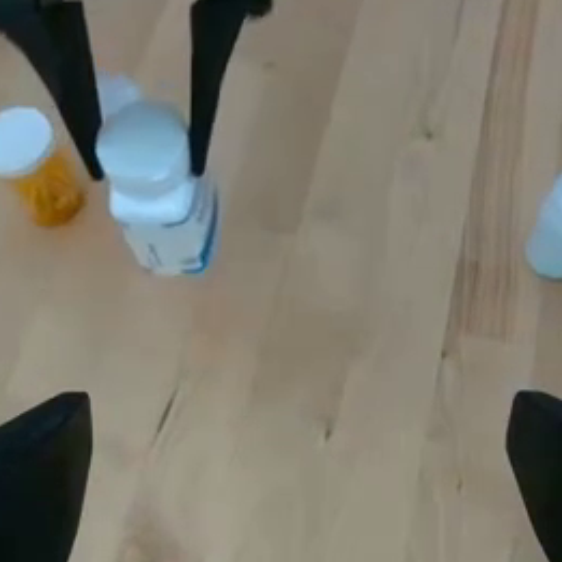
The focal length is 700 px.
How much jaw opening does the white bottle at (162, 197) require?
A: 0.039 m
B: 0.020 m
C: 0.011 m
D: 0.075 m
A
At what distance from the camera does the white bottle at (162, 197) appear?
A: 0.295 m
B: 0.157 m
A
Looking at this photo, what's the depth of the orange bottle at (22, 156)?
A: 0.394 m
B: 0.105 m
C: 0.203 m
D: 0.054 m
A
